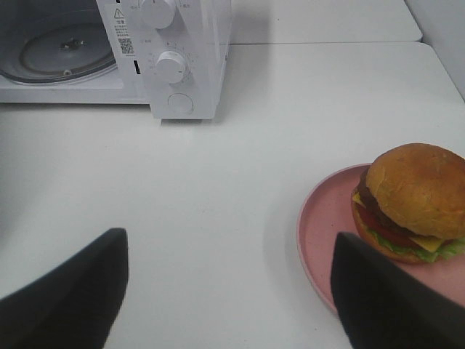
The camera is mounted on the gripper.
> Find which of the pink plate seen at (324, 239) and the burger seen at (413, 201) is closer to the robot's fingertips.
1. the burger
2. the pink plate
1
